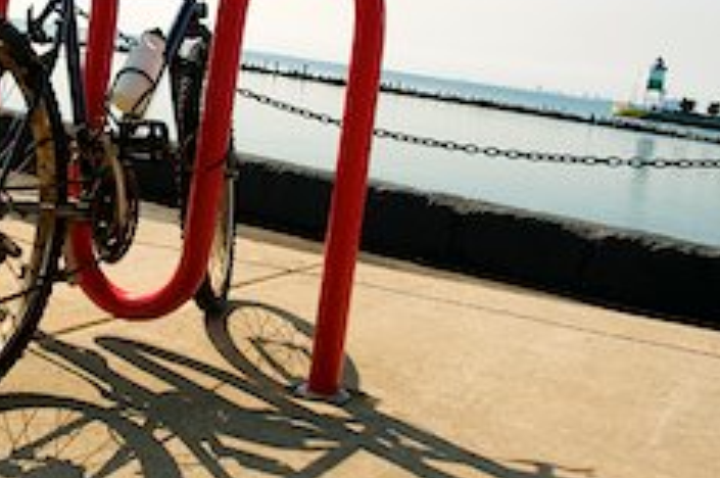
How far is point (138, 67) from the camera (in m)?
3.232
